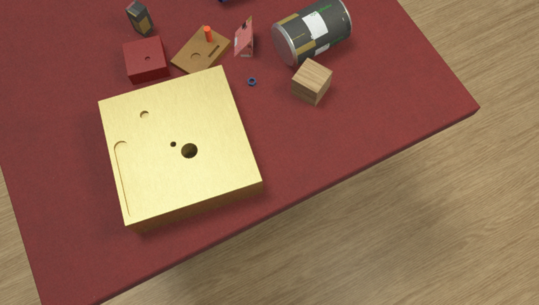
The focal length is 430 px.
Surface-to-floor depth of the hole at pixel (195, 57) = 0.4 centimetres
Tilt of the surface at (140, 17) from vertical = 1°
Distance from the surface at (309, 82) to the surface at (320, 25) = 8.8 centimetres
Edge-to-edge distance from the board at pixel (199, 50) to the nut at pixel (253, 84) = 6.4 centimetres
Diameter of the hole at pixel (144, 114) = 1.3 centimetres
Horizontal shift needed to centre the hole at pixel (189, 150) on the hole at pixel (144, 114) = 8.9 centimetres
